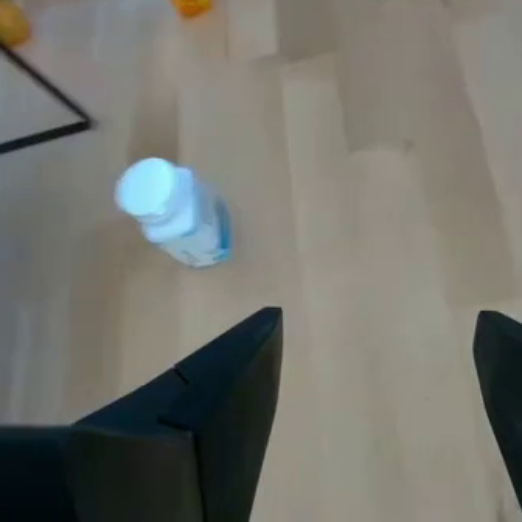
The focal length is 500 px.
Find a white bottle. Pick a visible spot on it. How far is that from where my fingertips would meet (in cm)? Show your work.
Where the fingertips would meet: pixel (382, 334), depth ~ 11.0 cm
White bottle: pixel (177, 208), depth ~ 30.8 cm
Ahead = object depth - fingertip depth = 30.8 - 11.0 = 19.8 cm
Right of the fingertips ~ -10.7 cm
Down from the fingertips ~ -4.2 cm
Total distance = sqrt(ahead**2 + right**2 + down**2) = sqrt(19.8**2 + (-10.7)**2 + (-4.2)**2) = 22.9 cm
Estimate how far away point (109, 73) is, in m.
0.47
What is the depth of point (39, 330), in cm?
38.9
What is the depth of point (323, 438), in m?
0.31
